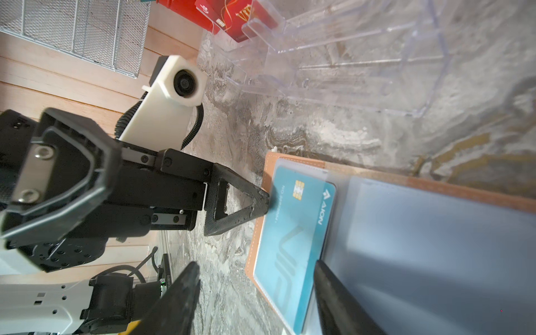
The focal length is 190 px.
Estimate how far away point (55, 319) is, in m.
0.284
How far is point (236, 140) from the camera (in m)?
0.242
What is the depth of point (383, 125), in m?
0.096
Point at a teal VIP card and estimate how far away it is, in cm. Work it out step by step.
Pixel: (294, 227)
Opposite edges: (276, 308), (306, 175)
Size in pixels = √((306 - 276)² + (308 - 175)²) = 136 px
Real size ≈ 9.3 cm
Distance = focal length × real size / size in pixels = 190 × 9.3 / 136 = 13.0 cm
